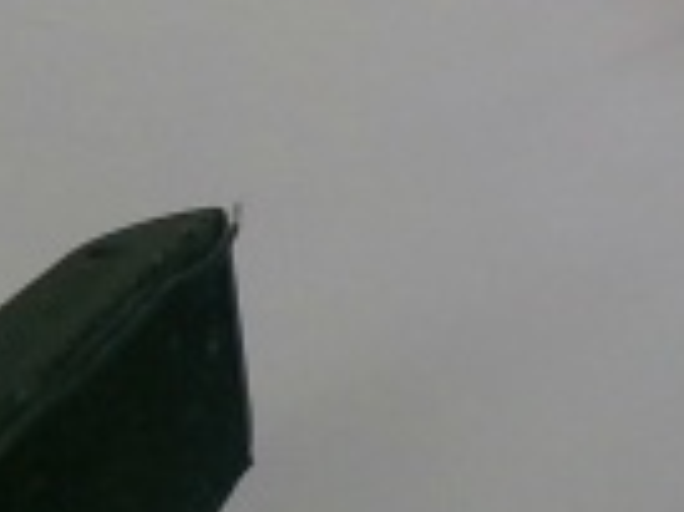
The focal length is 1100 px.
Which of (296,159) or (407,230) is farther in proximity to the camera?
(296,159)

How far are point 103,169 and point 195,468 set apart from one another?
8.84 inches

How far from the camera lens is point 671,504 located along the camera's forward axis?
0.682 feet

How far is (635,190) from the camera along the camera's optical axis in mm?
271

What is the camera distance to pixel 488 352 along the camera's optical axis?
0.242 m

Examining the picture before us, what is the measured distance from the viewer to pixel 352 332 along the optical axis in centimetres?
25.2

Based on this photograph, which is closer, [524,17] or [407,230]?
[407,230]

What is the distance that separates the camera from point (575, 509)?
0.692 feet

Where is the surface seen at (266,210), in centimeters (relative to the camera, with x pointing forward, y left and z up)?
(28.5, 1.7, 1.2)

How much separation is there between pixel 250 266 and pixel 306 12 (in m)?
0.107

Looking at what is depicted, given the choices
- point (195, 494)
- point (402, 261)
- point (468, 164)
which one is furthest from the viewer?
point (468, 164)

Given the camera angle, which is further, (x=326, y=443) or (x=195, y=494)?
(x=326, y=443)

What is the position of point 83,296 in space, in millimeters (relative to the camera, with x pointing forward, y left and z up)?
(84, 17, -3)

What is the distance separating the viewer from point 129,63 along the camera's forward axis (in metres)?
0.338

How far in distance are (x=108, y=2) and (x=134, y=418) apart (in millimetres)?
301

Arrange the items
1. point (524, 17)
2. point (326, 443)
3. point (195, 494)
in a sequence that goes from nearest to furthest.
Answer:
point (195, 494), point (326, 443), point (524, 17)

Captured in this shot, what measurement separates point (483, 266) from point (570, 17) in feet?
0.353

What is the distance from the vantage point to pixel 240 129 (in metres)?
0.310

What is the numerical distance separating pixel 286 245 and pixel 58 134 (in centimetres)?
8.1

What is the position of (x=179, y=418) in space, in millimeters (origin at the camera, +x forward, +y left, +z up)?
(87, 11, -12)

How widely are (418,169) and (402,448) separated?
0.087 metres

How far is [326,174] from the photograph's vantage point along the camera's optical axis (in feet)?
0.957

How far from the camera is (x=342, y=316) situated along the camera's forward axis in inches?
10.07
